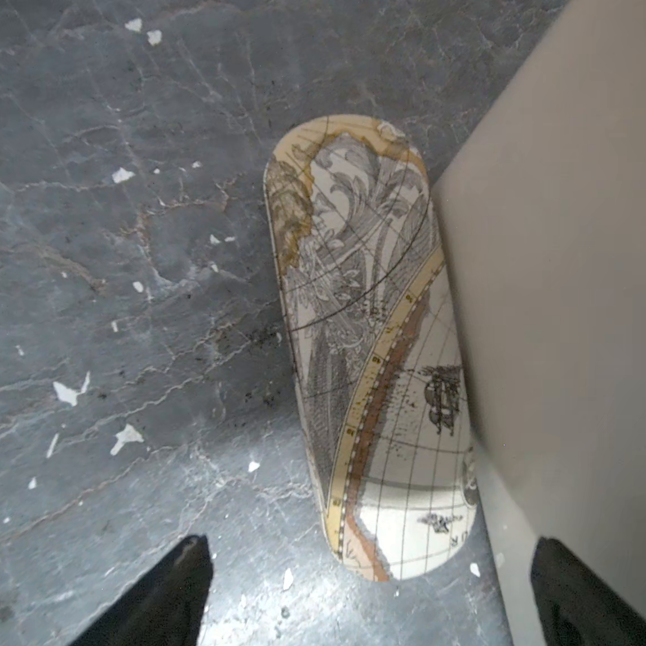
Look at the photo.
> For the fingers to point straight at the map-print case at x=372, y=351, how much horizontal and vertical travel is needed (centimeters)? Round it. Write numbers in words.
zero centimetres to the left, then three centimetres up
> In the direction the fingers point, how far is the map-print case at x=372, y=351 ahead of the jaws (centimeters)? Round it. Write numbers in words.
five centimetres
